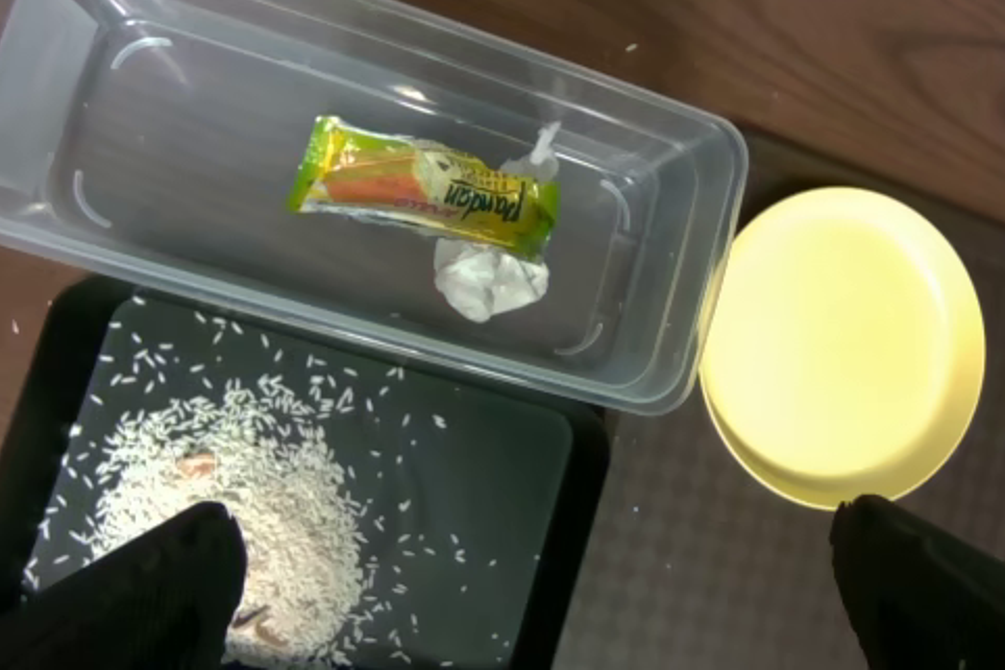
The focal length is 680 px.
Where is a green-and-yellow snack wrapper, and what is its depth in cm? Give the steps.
Pixel: (424, 190)
Endpoints: (303, 162), (558, 216)
Size in pixels = sqrt((558 - 303)^2 + (216 - 162)^2) = 261 px
Actual size ≈ 13.7 cm
Depth = focal length * actual size / size in pixels = 680 * 13.7 / 261 = 35.7 cm
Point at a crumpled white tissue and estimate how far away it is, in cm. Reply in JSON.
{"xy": [491, 278], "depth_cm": 34.1}
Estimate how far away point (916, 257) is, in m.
0.419
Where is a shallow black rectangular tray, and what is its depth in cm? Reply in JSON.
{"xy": [549, 524], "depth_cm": 37.9}
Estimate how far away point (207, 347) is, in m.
0.351
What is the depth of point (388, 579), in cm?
36.2
